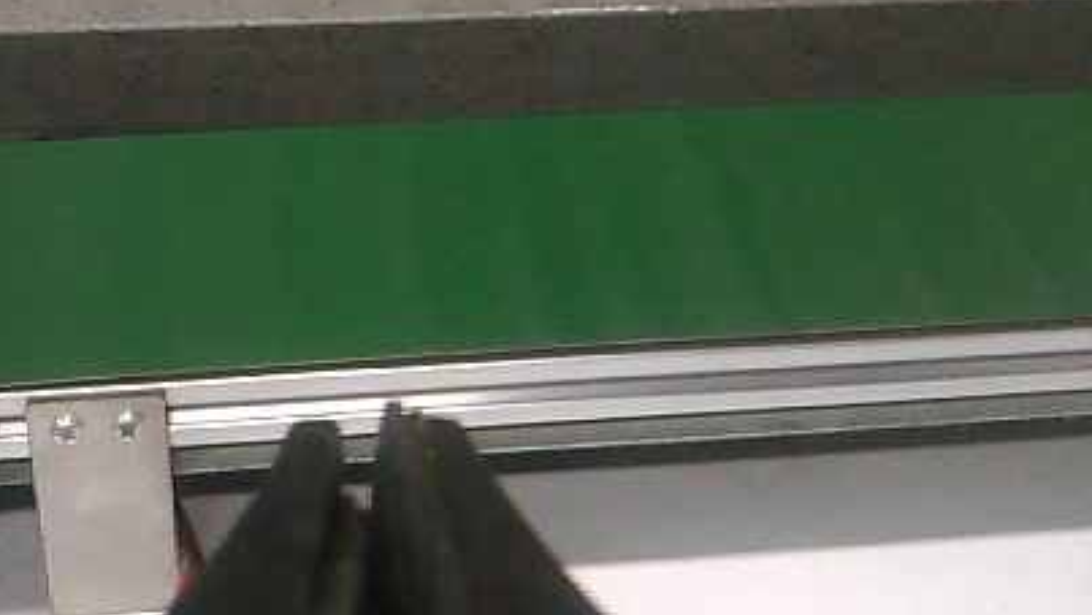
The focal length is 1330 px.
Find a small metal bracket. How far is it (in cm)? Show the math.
Location: (98, 448)
Edge pixels: (39, 510), (171, 500)
Span in the image = sqrt((171 - 39)^2 + (510 - 500)^2) = 132 px
Actual span ≈ 3.3 cm
Depth = focal length * actual span / span in the image = 1330 * 3.3 / 132 = 33.2 cm
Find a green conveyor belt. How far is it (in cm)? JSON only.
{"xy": [310, 245], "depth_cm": 38.9}
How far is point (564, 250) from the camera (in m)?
0.39
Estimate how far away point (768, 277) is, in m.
0.37
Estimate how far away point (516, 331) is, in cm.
34.7
